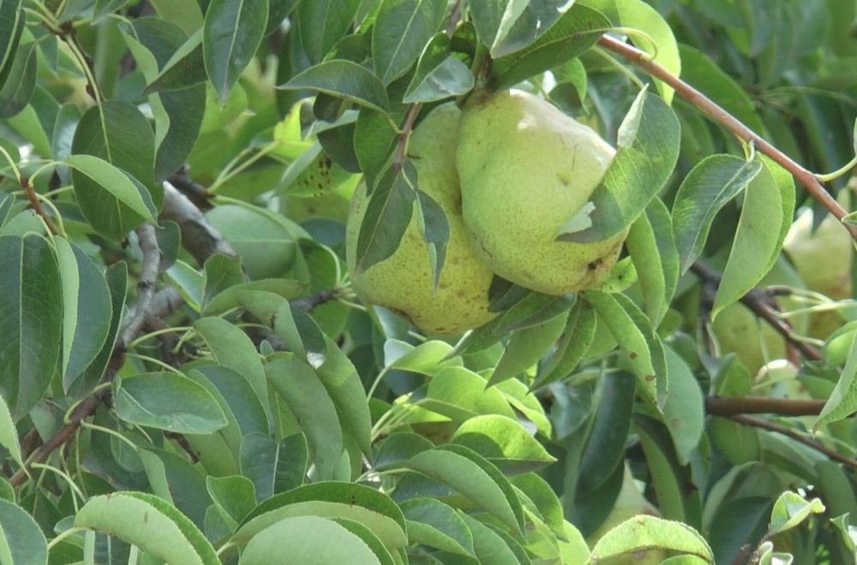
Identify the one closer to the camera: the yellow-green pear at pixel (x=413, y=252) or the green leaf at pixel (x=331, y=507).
The green leaf, it seems.
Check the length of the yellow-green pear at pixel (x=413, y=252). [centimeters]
Best guess, 9.2 centimeters.
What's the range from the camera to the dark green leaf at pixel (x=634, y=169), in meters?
It's 0.719 meters away.
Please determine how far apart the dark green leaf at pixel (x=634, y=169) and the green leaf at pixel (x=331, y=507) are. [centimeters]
I get 17.6 centimeters.
